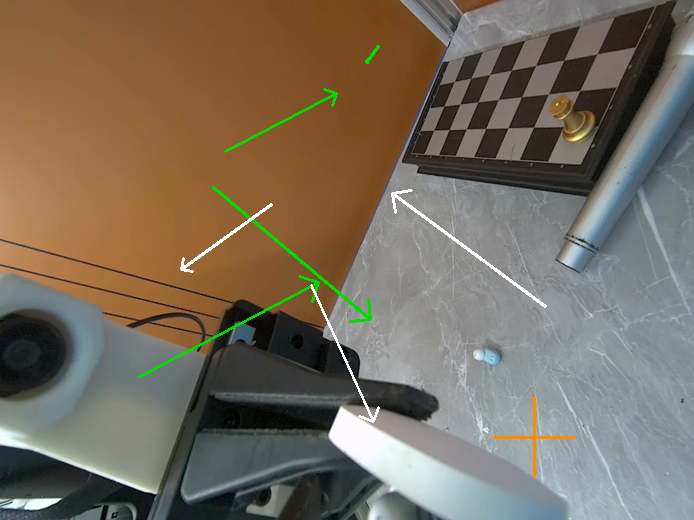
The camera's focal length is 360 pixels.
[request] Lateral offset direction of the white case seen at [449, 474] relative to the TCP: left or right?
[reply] right
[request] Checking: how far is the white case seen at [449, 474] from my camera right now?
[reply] 0.065 metres
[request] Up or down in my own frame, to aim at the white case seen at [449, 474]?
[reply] up
